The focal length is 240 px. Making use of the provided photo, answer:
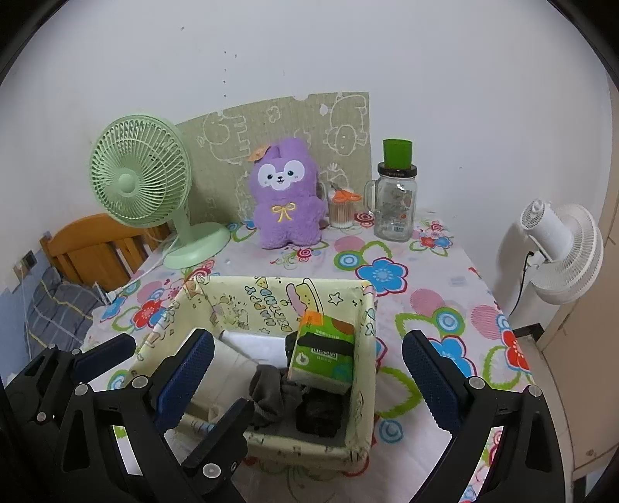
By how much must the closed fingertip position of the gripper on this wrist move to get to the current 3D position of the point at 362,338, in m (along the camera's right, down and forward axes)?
(0.040, 0.019, 0.041)

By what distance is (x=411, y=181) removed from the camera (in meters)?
0.359

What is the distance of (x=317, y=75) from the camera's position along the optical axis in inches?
14.45

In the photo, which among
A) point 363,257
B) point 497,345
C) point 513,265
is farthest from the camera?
point 513,265

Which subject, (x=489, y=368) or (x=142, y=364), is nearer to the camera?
(x=142, y=364)

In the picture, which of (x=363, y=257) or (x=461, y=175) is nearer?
(x=363, y=257)

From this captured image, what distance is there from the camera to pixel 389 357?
24.3cm

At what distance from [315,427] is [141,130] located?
0.438 metres

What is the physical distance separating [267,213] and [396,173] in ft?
0.779

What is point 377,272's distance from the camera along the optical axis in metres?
0.364

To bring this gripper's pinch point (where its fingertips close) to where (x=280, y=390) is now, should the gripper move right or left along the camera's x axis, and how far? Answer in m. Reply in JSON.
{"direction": "left", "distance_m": 0.023}

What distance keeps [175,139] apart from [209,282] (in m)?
0.240

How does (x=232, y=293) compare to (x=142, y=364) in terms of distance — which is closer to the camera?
(x=142, y=364)

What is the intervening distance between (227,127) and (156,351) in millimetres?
465

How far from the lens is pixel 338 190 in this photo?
0.455 m

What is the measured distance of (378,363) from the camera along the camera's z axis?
24.0 cm

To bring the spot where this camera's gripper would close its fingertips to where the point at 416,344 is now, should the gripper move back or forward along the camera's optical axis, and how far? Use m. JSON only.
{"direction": "back", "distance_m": 0.033}

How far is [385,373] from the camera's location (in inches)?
9.00

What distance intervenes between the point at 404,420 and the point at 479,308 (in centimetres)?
19.7

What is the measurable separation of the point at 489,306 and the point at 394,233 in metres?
0.213

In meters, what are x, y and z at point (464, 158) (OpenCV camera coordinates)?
(0.370, -0.252, 0.431)

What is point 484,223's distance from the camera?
52.1 cm

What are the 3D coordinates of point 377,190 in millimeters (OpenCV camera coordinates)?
(124, -132, 401)

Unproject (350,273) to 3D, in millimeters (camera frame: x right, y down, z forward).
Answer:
(67, 14, 370)

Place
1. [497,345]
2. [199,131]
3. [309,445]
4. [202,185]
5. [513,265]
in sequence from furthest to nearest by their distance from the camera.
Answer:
[513,265]
[202,185]
[199,131]
[497,345]
[309,445]

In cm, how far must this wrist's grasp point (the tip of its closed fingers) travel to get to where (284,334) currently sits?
14.1

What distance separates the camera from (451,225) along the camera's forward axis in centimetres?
54.0
